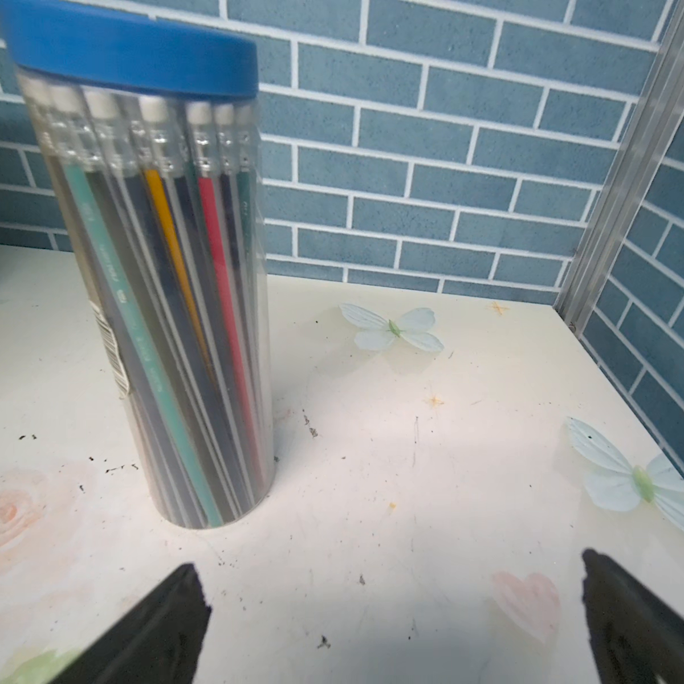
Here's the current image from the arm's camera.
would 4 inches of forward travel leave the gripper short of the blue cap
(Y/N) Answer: N
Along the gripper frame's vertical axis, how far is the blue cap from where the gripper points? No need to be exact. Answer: up by 4 inches
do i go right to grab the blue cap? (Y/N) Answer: N
